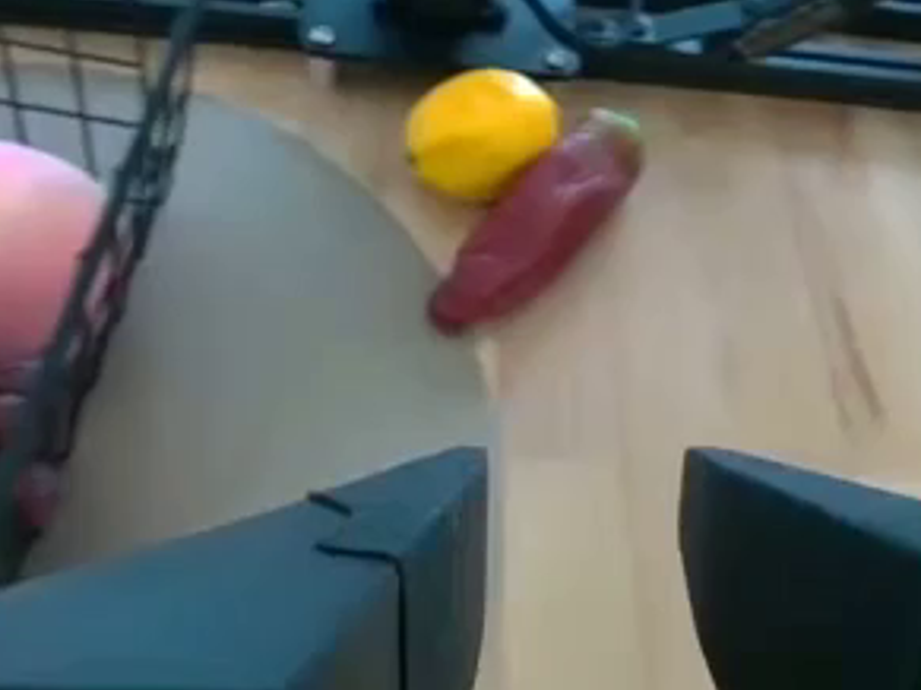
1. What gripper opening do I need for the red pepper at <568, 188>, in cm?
3.6
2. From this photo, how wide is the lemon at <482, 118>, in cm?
6.1
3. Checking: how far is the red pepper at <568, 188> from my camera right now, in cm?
42.2
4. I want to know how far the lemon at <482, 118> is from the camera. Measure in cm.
42.2
